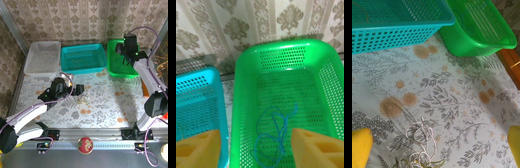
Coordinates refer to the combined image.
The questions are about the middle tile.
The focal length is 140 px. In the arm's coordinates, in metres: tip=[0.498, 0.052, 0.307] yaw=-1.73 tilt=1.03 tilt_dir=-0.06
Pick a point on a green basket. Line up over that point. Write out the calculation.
Green basket: pixel (340, 94)
Where the gripper would land: (275, 163)
Offset right in the picture ≈ 0.167 m
Offset up in the picture ≈ 0.126 m
Picture right, in the arm's axes = (cos(yaw), sin(yaw)) = (cos(-1.73), sin(-1.73)) = (-0.159, -0.987)
Picture up, in the arm's axes = (-sin(yaw), cos(yaw)) = (0.987, -0.159)
Move = offset right × picture right + offset up × picture up = 0.167 × (-0.159, -0.987) + 0.126 × (0.987, -0.159) = (0.098, -0.185) m
Goal = tip + move = (0.498, 0.052) + (0.098, -0.185) = (0.596, -0.133) m
Length of the move = √(0.098² + (-0.185)²) = 0.209 m
Lined up already (within 0.02 m)? 0.209 ≥ 0.02, so no
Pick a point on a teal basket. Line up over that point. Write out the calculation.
Teal basket: pixel (190, 101)
Where the gripper would land: (275, 163)
Offset right in the picture ≈ -0.257 m
Offset up in the picture ≈ 0.181 m
Picture right, in the arm's axes = (cos(yaw), sin(yaw)) = (cos(-1.73), sin(-1.73)) = (-0.159, -0.987)
Picture up, in the arm's axes = (-sin(yaw), cos(yaw)) = (0.987, -0.159)
Move = offset right × picture right + offset up × picture up = -0.257 × (-0.159, -0.987) + 0.181 × (0.987, -0.159) = (0.220, 0.225) m
Goal = tip + move = (0.498, 0.052) + (0.220, 0.225) = (0.718, 0.277) m
Length of the move = √(0.220² + 0.225²) = 0.315 m
Lined up already (within 0.02 m)? 0.315 ≥ 0.02, so no
